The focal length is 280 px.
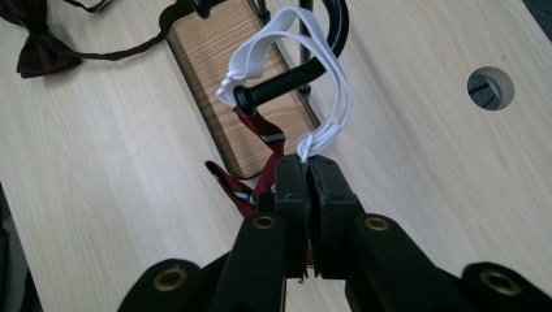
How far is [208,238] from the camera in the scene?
288 millimetres

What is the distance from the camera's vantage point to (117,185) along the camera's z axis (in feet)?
0.974

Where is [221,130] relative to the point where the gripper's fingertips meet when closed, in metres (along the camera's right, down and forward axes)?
(-0.065, -0.033, 0.183)

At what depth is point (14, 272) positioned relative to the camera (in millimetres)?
345

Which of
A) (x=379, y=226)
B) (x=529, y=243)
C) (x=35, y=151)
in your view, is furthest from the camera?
(x=35, y=151)

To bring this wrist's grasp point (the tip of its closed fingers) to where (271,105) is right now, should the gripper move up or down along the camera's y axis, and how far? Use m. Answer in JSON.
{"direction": "up", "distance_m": 0.059}

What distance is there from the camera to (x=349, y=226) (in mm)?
74

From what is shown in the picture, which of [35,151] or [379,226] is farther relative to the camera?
[35,151]

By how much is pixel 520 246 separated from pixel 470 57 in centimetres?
20.0

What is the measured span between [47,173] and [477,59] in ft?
1.572

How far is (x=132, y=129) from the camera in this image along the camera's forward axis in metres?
0.304

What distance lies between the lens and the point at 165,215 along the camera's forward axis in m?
0.292

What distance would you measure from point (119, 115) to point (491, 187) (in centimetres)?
39.8

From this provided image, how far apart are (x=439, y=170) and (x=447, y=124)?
0.051 m

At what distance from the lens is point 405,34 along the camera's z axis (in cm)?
31.1

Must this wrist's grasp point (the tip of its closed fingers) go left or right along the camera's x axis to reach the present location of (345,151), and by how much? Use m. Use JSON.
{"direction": "right", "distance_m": 0.064}

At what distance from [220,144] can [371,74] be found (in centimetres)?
17.9

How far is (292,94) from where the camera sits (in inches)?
11.74

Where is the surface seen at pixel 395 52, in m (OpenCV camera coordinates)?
(0.131, -0.113, 0.309)

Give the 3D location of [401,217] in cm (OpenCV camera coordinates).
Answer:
(12.7, 6.3, 28.5)

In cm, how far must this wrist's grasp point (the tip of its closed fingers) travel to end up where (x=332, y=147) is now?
19.2

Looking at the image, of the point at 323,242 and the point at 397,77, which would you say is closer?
the point at 323,242

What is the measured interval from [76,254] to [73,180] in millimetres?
77

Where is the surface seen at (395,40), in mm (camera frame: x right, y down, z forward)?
(132, -127, 310)

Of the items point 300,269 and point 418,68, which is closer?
point 300,269

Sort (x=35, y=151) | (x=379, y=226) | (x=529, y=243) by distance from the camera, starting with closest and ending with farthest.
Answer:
(x=379, y=226), (x=529, y=243), (x=35, y=151)

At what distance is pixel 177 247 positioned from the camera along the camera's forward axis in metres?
0.287
